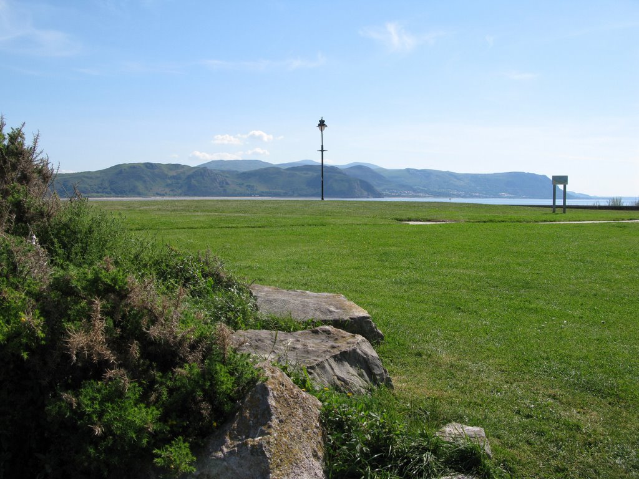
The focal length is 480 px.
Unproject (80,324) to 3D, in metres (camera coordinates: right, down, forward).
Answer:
(-1.72, 0.61, 3.46)

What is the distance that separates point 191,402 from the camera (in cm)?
338

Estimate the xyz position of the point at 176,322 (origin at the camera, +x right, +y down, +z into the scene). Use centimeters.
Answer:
(-109, 63, 367)

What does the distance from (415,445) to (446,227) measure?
17570 millimetres

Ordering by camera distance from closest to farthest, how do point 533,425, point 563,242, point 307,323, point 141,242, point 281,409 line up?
point 281,409 < point 533,425 < point 307,323 < point 141,242 < point 563,242

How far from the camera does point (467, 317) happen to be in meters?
7.65

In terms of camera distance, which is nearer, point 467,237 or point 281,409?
point 281,409

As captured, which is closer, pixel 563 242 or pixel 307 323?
pixel 307 323

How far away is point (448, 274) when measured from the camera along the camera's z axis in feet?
35.7

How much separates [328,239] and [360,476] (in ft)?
42.8

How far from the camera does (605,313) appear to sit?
316 inches

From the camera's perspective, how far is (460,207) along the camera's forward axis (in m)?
39.8

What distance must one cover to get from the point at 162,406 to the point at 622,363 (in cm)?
548

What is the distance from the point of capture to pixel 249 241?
51.6ft

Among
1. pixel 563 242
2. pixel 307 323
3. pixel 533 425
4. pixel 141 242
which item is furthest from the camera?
pixel 563 242

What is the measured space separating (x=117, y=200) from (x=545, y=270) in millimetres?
46872

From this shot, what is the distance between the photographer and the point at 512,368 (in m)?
5.76

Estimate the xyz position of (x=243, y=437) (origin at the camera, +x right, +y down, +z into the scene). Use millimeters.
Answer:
(-518, 1342, 3254)

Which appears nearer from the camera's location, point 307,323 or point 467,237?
point 307,323

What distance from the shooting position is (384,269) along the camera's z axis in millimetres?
11258

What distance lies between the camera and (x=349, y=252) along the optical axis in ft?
44.5

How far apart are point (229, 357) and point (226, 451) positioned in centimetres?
75

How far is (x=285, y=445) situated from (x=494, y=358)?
3.68 m
